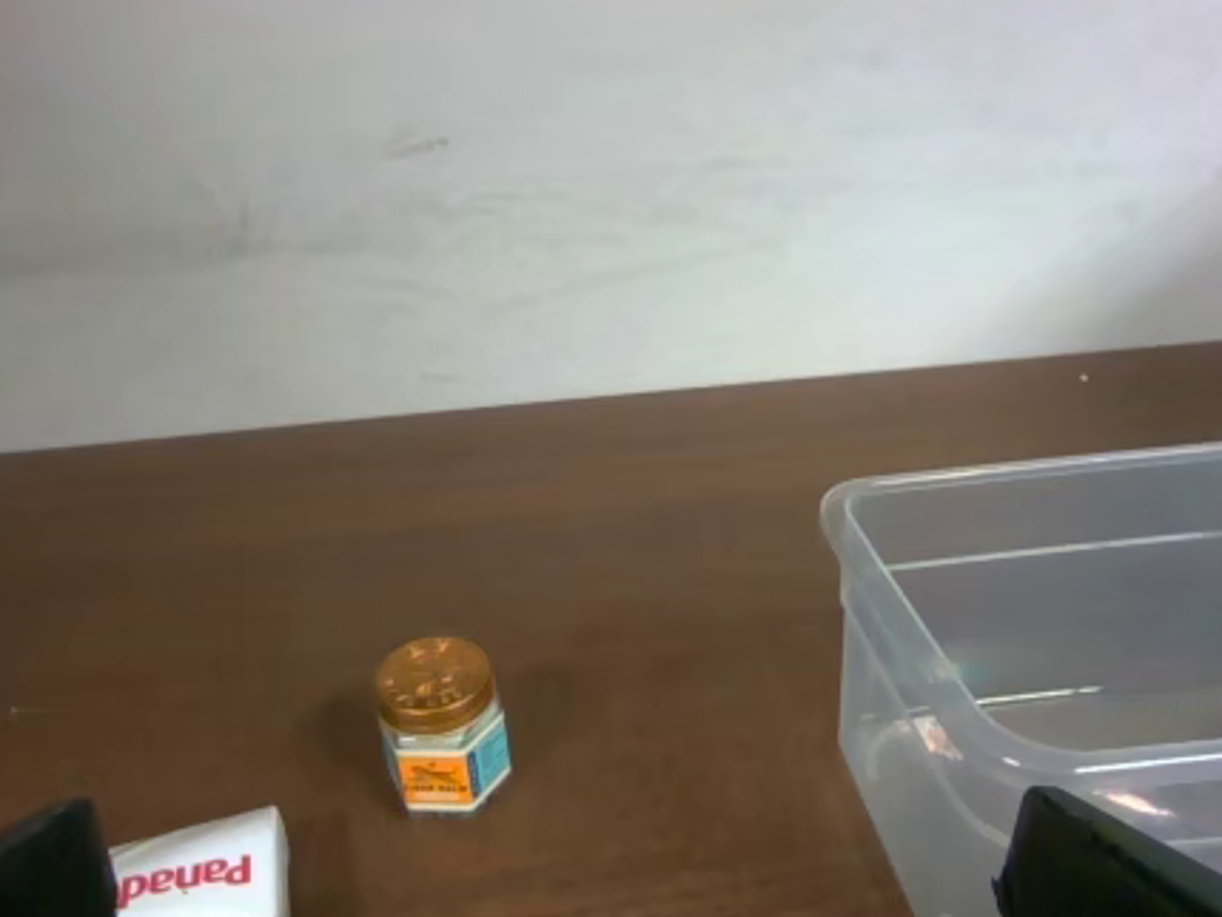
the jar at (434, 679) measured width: 3.8cm
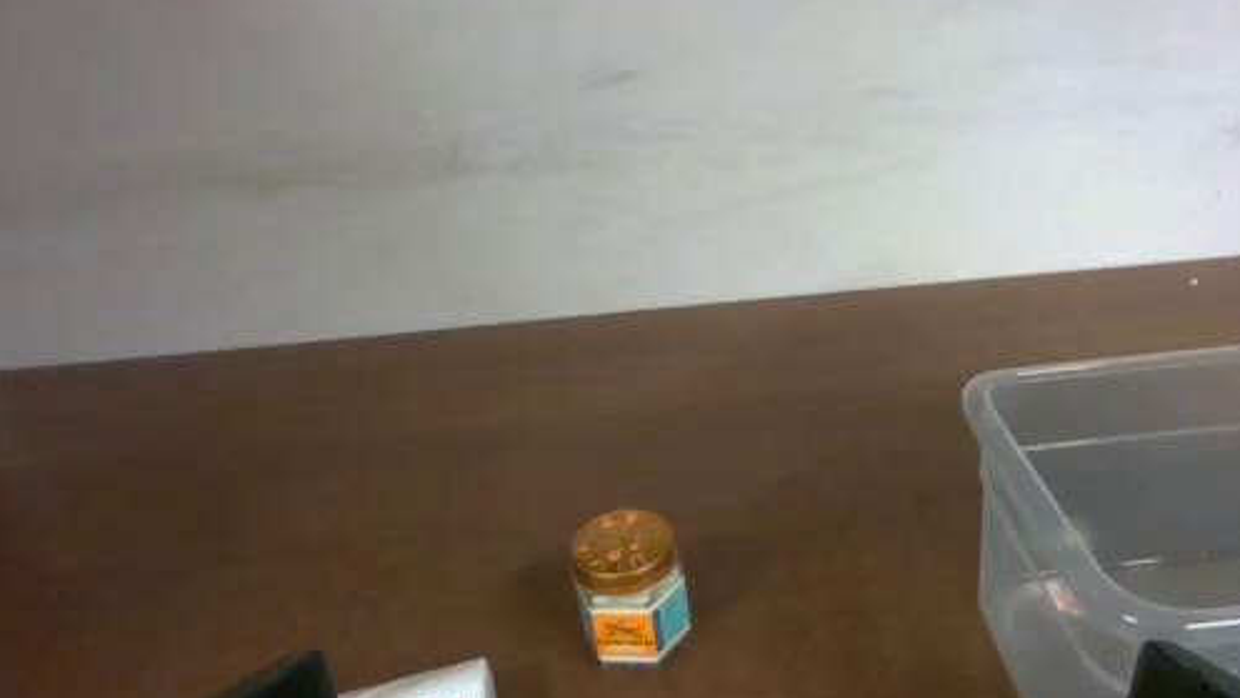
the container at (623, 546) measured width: 4.0cm
